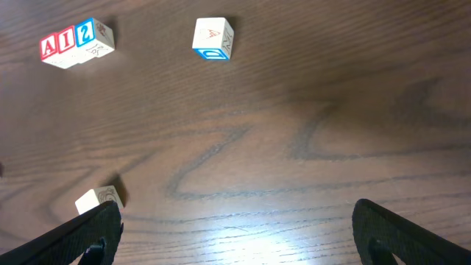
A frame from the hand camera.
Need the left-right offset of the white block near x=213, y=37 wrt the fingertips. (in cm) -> left: 1.9
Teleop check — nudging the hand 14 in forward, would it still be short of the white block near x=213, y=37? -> no
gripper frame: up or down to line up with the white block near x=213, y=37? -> up
